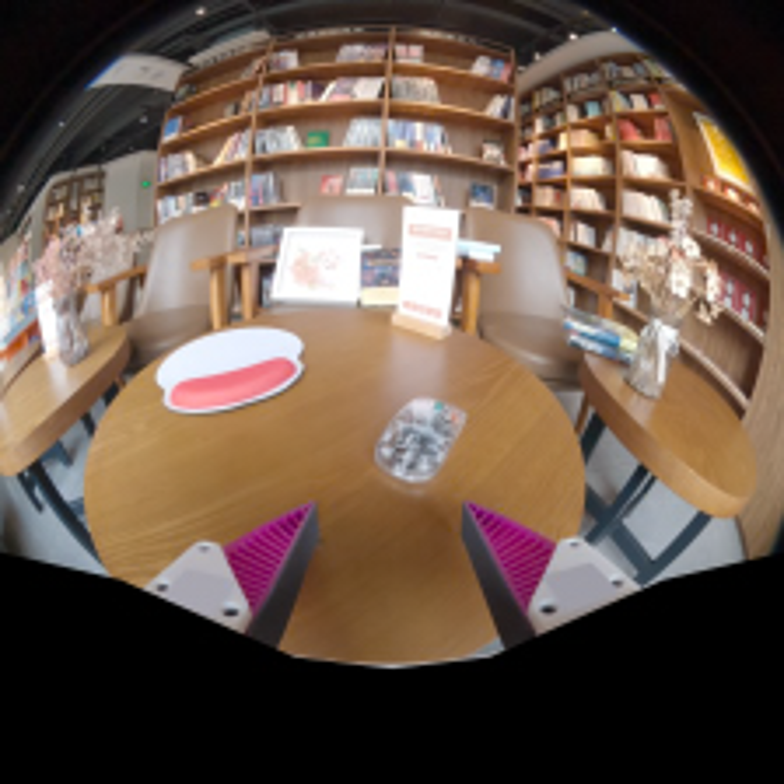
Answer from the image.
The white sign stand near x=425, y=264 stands 20.3 centimeters high.
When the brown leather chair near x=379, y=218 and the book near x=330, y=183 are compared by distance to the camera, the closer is the brown leather chair.
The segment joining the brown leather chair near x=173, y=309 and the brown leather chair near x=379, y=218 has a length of 89.7 centimeters.
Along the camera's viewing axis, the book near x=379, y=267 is 99.2 centimeters out.
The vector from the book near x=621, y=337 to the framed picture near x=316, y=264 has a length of 95.1 centimeters.
